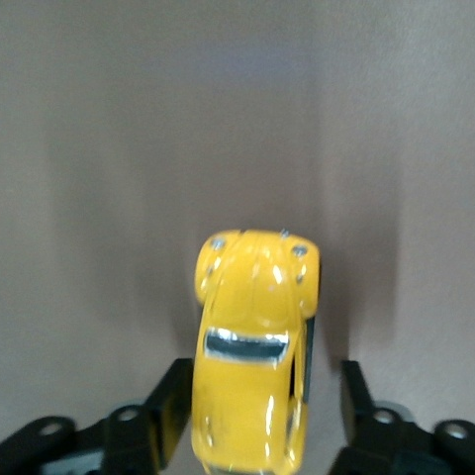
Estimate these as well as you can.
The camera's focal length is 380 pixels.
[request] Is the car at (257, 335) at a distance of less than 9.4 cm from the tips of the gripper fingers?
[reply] Yes
